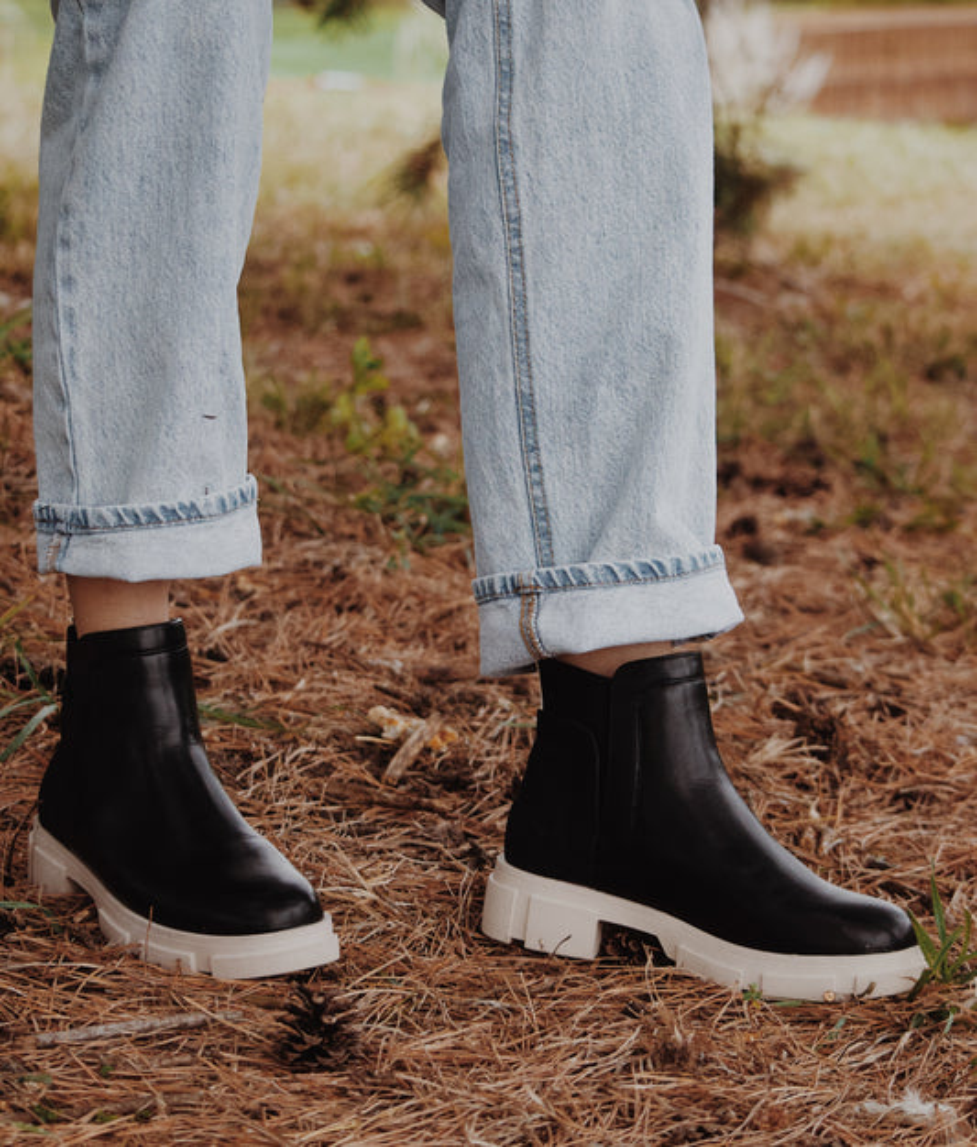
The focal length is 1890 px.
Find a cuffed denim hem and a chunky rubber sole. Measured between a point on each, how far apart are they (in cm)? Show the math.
Cuffed denim hem: at (600, 607), depth: about 113.6 cm
Chunky rubber sole: at (680, 940), depth: about 118.3 cm
Difference across the image: about 21.6 cm
Depth difference = 118.3 - 113.6 = 4.7 cm
Straight-line distance = sqrt(difference across the image^2 + depth difference^2) = sqrt(21.6^2 + 4.7^2) = 22.1 cm
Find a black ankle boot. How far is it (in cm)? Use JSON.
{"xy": [673, 851], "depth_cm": 117.4}
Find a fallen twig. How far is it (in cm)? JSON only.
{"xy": [134, 1026], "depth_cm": 107.8}
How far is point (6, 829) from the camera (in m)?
1.295
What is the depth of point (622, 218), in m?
1.148
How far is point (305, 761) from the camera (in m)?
1.406
